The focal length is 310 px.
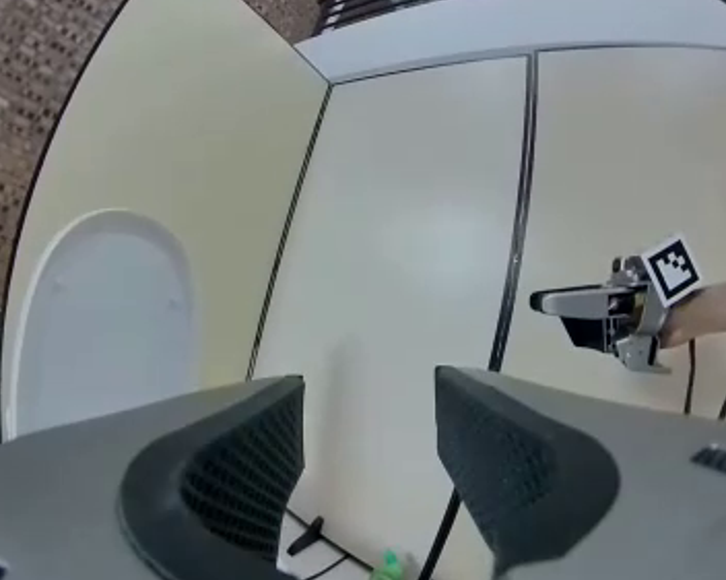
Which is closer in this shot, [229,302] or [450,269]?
[450,269]

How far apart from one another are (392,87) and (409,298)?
31.55 inches

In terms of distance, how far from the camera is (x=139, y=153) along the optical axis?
705mm

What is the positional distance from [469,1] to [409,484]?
2.66 metres

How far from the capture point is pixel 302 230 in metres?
1.19

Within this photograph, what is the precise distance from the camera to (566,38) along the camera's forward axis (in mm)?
1161

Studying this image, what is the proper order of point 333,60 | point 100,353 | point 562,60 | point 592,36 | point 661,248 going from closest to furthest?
point 661,248
point 100,353
point 562,60
point 592,36
point 333,60

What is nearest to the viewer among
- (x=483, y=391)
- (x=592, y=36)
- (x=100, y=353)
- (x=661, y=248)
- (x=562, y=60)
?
(x=483, y=391)

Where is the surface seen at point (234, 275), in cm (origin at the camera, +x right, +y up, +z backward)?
(-46.6, 4.2, -109.0)

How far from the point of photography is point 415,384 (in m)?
0.88

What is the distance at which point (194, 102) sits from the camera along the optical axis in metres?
0.78

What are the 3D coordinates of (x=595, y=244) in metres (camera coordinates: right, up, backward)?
(0.565, 0.088, -0.648)

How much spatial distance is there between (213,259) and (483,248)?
859 millimetres

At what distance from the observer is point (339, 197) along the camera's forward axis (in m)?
1.10

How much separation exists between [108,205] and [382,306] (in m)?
0.84

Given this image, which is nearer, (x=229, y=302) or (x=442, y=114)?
(x=442, y=114)

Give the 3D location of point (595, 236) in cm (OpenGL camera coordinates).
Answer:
(56.8, 10.8, -64.8)

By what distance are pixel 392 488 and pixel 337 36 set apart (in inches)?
120.90

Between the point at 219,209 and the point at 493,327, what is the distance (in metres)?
0.92

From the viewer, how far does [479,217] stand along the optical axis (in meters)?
0.82

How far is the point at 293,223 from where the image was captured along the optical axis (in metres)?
1.22

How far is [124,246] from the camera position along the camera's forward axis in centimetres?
54.0

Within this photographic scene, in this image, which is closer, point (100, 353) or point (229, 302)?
point (100, 353)
